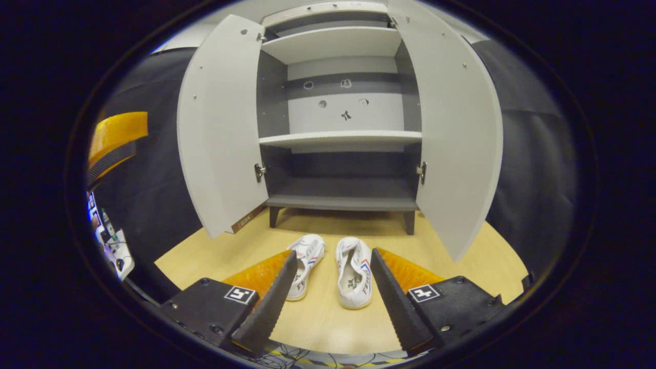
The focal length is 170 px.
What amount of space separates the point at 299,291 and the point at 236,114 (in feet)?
1.619

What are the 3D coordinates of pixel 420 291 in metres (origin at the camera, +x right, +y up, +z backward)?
(0.051, -0.065, -0.062)

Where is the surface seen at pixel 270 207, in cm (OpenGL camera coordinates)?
(-19.4, -7.1, -52.5)

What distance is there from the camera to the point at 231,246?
17.33 inches

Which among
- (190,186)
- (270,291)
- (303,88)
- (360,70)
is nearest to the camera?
(270,291)

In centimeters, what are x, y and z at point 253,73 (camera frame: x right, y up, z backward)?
(-23.7, 41.7, -35.1)

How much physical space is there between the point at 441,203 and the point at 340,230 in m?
0.331

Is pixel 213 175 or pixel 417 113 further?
pixel 417 113

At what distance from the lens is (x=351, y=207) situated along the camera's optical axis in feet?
1.392

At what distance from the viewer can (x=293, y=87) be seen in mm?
598

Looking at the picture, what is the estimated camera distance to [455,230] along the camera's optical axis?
0.671 ft

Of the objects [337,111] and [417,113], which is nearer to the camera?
[417,113]

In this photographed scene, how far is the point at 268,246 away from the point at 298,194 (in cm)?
21.3

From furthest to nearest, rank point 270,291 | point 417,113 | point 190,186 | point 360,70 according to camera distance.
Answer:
1. point 360,70
2. point 417,113
3. point 190,186
4. point 270,291

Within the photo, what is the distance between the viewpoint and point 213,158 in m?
0.290

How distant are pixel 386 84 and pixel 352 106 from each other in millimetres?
190

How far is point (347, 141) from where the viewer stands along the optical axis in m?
0.488

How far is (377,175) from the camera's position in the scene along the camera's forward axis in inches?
25.48

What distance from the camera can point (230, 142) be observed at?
1.100 ft

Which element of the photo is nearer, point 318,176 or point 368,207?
point 368,207

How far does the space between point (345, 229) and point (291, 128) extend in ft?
1.749

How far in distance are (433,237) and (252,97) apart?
2.400ft

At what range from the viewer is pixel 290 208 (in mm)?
685
